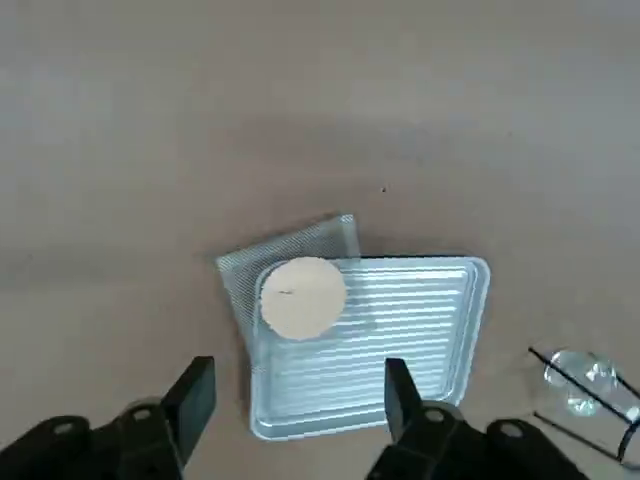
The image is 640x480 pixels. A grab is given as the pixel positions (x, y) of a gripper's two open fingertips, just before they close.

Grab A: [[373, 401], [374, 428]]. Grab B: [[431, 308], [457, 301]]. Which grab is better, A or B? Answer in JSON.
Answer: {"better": "A", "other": "misses"}

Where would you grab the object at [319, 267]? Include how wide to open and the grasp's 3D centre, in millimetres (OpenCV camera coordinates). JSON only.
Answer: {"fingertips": [[367, 285], [368, 236]], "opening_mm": 51, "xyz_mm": [46, 16, 387]}

